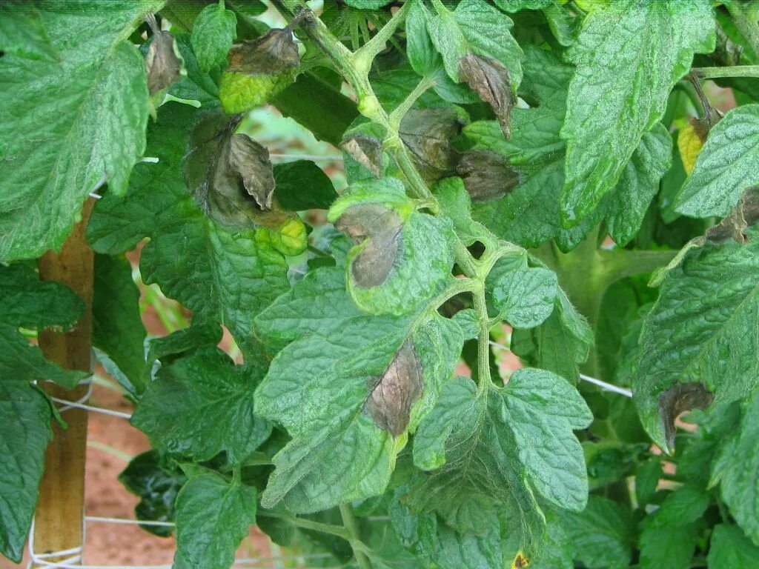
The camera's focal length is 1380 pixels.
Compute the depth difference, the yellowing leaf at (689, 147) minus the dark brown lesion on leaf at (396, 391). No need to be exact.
approximately 10 centimetres
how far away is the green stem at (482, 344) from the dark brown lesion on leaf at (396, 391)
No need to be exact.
approximately 4 centimetres
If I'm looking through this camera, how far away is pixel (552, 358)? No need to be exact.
approximately 49 centimetres
